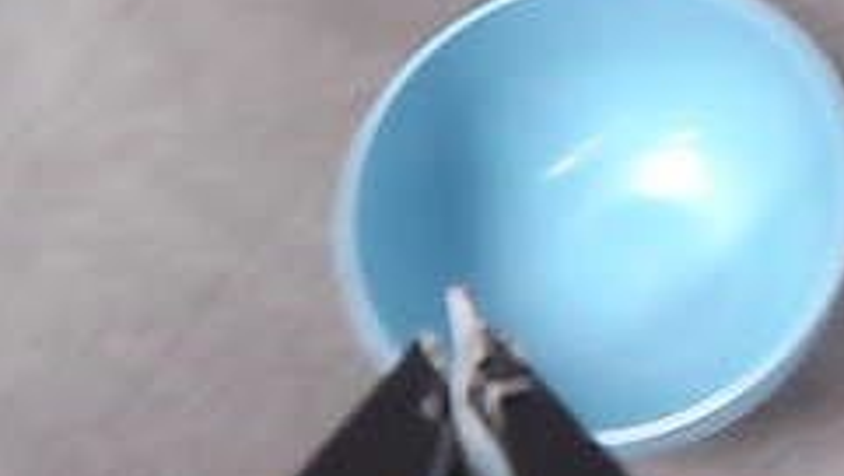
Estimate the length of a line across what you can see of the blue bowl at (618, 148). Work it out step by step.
Actual size ~ 12.1 cm
Edge pixels: (373, 111), (842, 277)
Size in pixels = sqrt((842 - 373)**2 + (277 - 111)**2) = 498 px
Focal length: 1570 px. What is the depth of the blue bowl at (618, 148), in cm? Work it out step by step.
Depth = focal length * actual size / size in pixels = 1570 * 12.1 / 498 = 38.1 cm
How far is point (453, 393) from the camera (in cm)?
11.7
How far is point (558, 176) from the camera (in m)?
0.410
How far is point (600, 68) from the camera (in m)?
0.403
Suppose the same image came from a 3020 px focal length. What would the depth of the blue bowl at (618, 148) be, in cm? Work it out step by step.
Depth = focal length * actual size / size in pixels = 3020 * 12.1 / 498 = 73.4 cm
